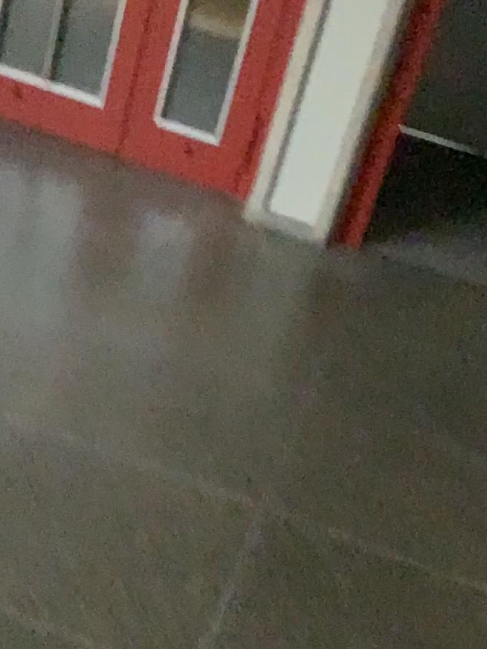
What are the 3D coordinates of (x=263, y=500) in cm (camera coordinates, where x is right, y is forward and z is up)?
(5, 281, -43)

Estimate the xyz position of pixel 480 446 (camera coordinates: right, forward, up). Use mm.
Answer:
(694, 3414, -361)

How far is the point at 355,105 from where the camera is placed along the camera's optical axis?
4428mm

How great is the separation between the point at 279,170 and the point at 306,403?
1.58 metres

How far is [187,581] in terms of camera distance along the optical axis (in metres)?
2.44

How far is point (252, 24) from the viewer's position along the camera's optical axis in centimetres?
464

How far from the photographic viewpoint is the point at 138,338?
3.46 metres

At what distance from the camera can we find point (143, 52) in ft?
15.6

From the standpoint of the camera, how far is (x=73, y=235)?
13.3ft

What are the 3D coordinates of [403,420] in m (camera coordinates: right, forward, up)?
(0.48, 3.44, -0.28)

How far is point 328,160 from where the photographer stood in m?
4.51

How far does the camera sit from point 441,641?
2.51 meters

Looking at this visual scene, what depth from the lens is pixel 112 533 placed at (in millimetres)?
2524
